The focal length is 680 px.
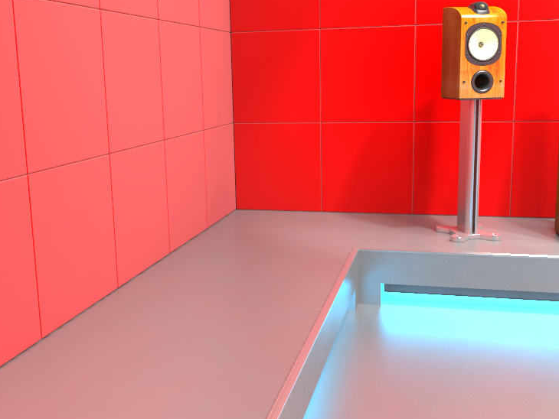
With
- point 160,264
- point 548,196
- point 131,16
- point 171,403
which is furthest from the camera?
point 548,196

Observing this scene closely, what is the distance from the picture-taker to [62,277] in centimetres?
212

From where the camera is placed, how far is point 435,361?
2.43 m

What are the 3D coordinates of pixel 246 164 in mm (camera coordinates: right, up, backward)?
(-186, 260, -3862)

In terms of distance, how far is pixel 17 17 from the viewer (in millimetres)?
1858

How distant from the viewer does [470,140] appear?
3.07 m

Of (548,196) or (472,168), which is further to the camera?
(548,196)

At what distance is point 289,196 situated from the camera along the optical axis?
384 cm

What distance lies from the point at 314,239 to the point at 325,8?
1.28 meters

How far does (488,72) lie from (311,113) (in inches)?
41.6

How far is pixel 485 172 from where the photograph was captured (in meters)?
3.57

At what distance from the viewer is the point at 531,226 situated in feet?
11.0

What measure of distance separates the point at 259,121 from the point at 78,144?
67.4 inches

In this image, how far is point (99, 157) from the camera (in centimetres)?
234

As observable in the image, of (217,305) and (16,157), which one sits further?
(217,305)

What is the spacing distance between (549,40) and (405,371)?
77.0 inches

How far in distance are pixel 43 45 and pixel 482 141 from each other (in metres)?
2.35

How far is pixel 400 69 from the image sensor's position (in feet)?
11.7

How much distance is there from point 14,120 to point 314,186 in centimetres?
215

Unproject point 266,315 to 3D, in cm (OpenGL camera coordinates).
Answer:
(-4, -34, -220)

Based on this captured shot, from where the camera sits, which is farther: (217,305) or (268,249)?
(268,249)

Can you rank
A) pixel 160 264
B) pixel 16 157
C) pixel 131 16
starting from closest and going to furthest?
1. pixel 16 157
2. pixel 131 16
3. pixel 160 264

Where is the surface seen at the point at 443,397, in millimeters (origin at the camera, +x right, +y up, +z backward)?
(518, -593, -2166)
